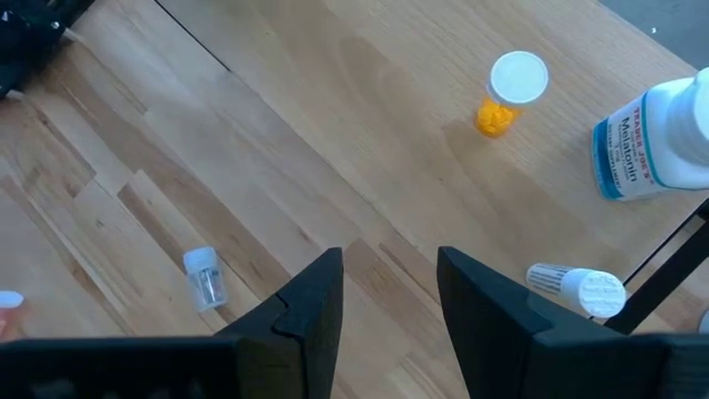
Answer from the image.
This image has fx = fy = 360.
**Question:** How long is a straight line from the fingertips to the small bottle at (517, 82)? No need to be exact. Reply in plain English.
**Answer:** I'd put it at 12 centimetres.

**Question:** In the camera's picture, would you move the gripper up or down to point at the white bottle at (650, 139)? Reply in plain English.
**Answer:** Up, as the camera sees it.

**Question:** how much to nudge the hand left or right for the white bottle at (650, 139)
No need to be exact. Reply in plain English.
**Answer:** Roughly 12 centimetres to the right.

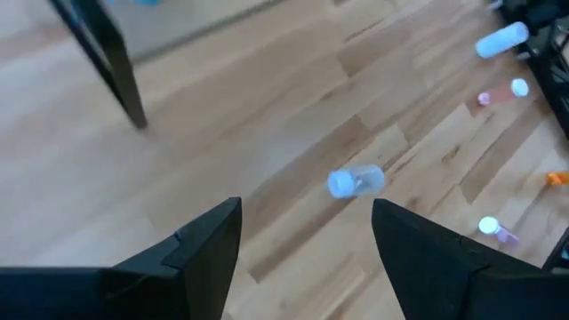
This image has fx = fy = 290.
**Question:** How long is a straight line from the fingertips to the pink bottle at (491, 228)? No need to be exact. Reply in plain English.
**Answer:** I'd put it at 45 centimetres.

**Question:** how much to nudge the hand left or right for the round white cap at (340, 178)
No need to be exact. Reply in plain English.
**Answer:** Roughly 5 centimetres to the right.

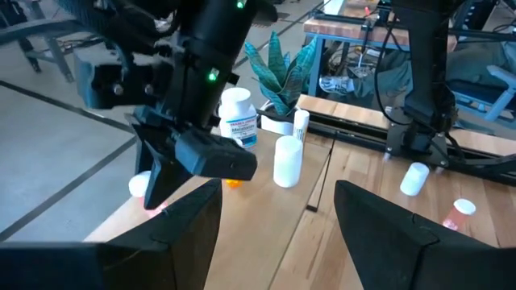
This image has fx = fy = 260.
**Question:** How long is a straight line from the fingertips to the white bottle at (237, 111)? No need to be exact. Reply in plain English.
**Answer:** I'd put it at 26 centimetres.

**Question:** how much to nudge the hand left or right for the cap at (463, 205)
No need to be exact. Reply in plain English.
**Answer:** Roughly 32 centimetres to the right.

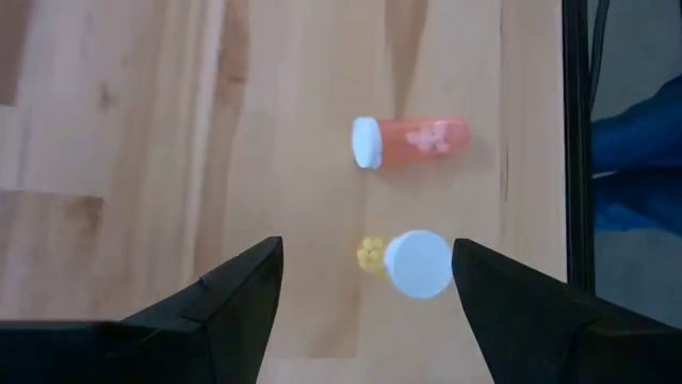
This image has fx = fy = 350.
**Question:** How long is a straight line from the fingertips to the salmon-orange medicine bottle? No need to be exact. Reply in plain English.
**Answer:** I'd put it at 11 centimetres.

